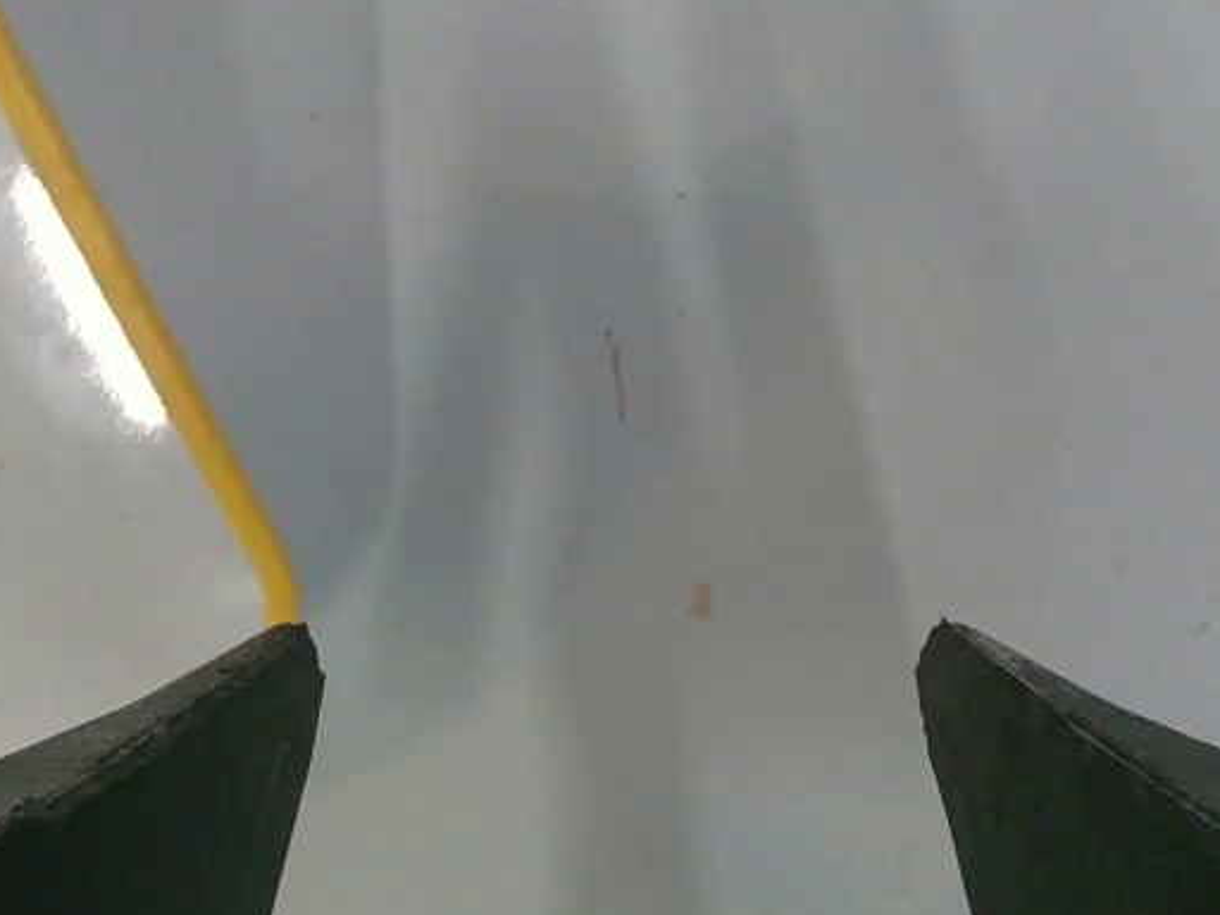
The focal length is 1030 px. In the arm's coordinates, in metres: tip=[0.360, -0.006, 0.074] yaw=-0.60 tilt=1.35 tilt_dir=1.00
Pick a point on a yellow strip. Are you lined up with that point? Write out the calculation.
Yellow strip: pixel (77, 187)
Going straight down, the gripper lands at: (658, 755)
Error right in the picture ≈ -0.080 m
Error up in the picture ≈ 0.066 m
Picture right, in the arm's axes = (cos(yaw), sin(yaw)) = (cos(-0.60), sin(-0.60)) = (0.825, -0.565)
Picture up, in the arm's axes = (-sin(yaw), cos(yaw)) = (0.565, 0.825)
Move = error right * picture right + error up * picture up = -0.080 * (0.825, -0.565) + 0.066 * (0.565, 0.825) = (-0.029, 0.100) m
Goal = tip + move = (0.360, -0.006) + (-0.029, 0.100) = (0.331, 0.094) m
Length of the move = sqrt((-0.029)^2 + 0.100^2) = 0.104 m
Lined up (within 0.02 m)? 0.104 >= 0.02, so no
